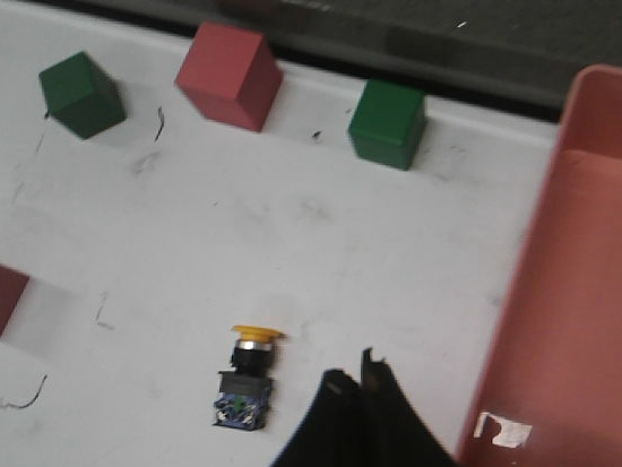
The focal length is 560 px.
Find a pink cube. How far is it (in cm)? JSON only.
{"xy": [230, 74], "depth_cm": 46.1}
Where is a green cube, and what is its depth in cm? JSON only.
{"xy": [84, 102], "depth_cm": 50.1}
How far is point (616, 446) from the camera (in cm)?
39.4
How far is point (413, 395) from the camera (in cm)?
43.1
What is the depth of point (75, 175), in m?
0.535
